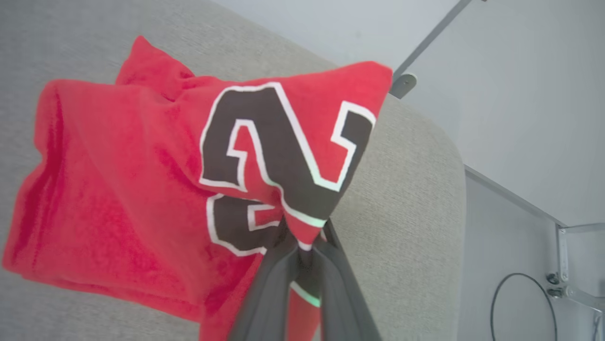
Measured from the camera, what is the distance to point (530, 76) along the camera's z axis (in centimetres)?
43.7

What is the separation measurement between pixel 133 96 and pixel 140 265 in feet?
0.334

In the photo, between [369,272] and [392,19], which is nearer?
[369,272]

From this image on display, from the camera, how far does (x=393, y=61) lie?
0.462 m

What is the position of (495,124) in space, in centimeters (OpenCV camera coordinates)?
(48.4, -11.2, 56.9)

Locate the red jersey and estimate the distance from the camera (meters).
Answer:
(108,189), 0.142 meters

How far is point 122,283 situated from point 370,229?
212mm

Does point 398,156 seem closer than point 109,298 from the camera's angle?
No

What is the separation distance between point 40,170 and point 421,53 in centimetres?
56.8

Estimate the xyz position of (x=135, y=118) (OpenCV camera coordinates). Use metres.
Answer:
(-0.097, -0.030, 0.134)

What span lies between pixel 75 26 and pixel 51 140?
142mm

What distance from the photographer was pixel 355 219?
0.801 feet

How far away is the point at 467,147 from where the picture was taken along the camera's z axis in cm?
66.8

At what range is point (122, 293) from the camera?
143 millimetres

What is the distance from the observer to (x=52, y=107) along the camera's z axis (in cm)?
14.1

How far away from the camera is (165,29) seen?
0.238m

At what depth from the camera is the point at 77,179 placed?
0.145 m

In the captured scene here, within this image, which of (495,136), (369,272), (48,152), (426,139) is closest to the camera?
(48,152)
